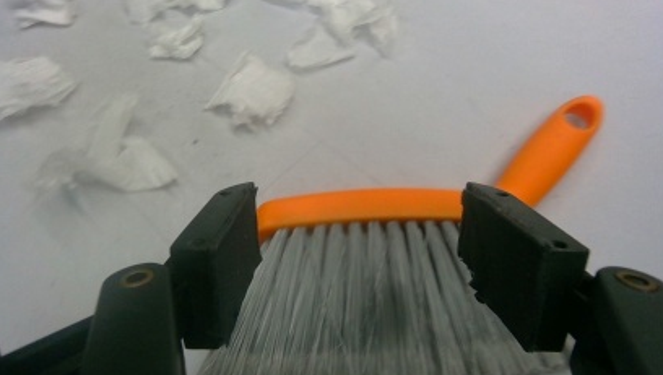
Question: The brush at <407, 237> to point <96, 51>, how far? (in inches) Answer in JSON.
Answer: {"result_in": 9.1}

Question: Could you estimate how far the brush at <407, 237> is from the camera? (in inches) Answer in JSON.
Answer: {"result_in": 5.4}

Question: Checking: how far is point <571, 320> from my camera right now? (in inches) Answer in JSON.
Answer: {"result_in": 2.7}

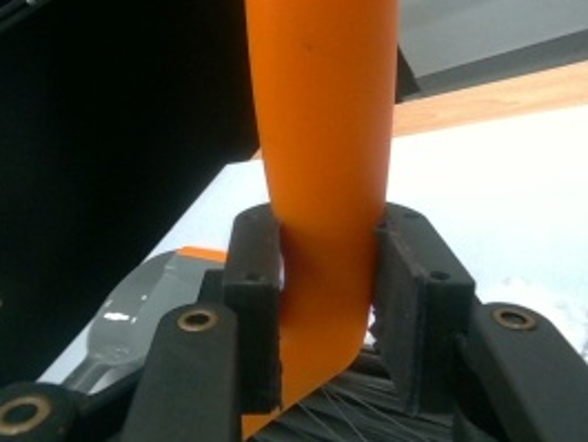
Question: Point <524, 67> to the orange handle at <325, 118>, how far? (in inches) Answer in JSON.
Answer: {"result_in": 75.3}

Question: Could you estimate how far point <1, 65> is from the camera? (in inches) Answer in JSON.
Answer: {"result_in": 29.8}

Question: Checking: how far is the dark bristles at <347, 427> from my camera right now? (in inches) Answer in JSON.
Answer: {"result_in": 10.2}

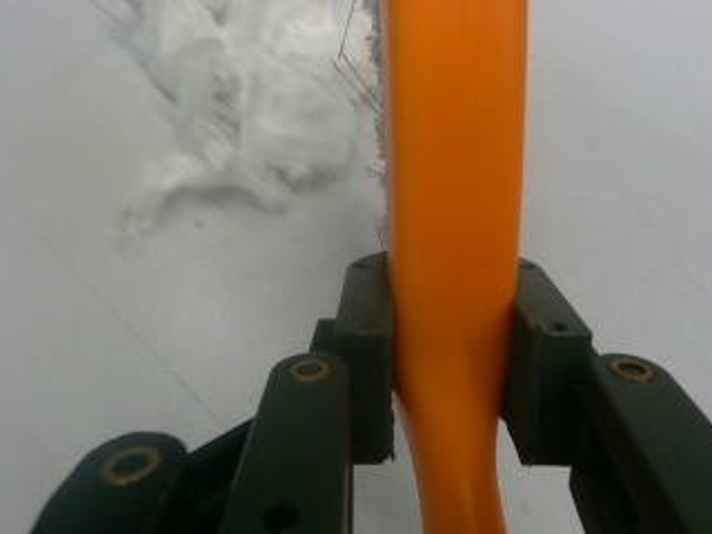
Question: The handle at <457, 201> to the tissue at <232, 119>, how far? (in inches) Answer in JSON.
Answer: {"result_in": 6.4}

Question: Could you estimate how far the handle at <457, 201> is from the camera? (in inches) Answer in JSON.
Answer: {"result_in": 3.1}

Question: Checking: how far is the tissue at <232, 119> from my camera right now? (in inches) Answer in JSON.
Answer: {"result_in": 8.4}

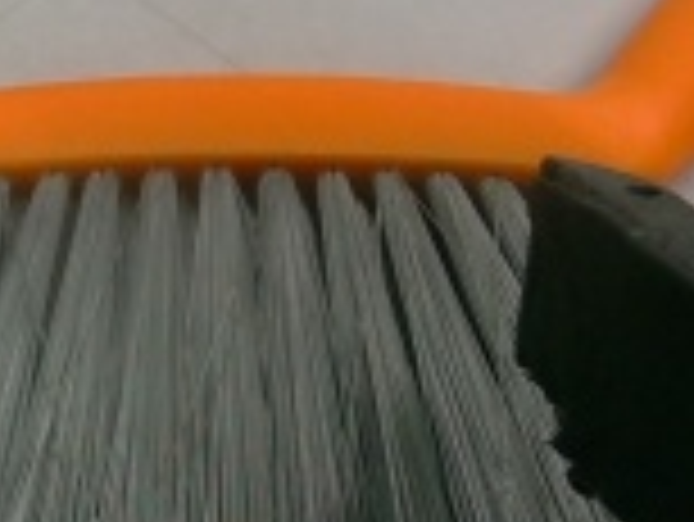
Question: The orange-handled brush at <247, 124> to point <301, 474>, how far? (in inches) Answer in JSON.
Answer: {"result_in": 2.2}

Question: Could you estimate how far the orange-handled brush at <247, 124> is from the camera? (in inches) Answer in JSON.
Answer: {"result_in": 5.6}

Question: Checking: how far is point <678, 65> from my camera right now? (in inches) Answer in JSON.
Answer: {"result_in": 6.7}

